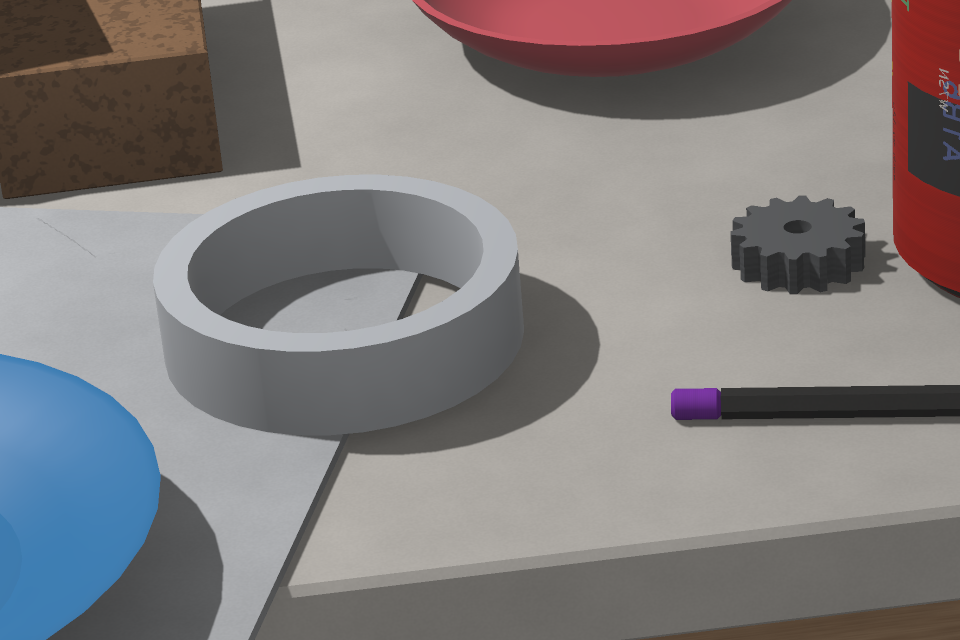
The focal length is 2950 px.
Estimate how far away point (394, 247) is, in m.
0.79
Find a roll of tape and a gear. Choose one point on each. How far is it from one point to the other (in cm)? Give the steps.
Roll of tape: at (344, 363), depth ~ 71.5 cm
Gear: at (798, 244), depth ~ 77.5 cm
Difference in the image plane ~ 12.1 cm
Depth difference = 77.5 - 71.5 = 6.0 cm
Straight-line distance = sqrt(difference in the image plane**2 + depth difference**2) = sqrt(12.1**2 + 6.0**2) = 13.5 cm
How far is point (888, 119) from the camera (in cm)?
85.9
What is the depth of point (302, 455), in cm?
71.8
